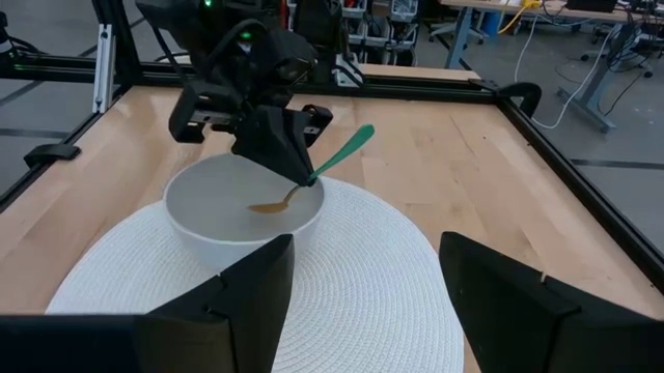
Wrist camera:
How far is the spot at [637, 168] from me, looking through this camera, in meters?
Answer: Roughly 2.03 m
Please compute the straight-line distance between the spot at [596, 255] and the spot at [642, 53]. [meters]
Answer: Roughly 4.26 m
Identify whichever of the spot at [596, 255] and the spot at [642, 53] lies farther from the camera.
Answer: The spot at [642, 53]
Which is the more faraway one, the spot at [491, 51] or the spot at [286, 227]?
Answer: The spot at [491, 51]
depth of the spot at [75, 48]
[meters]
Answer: Roughly 2.63 m
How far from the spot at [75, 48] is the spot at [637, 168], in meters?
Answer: Roughly 4.09 m
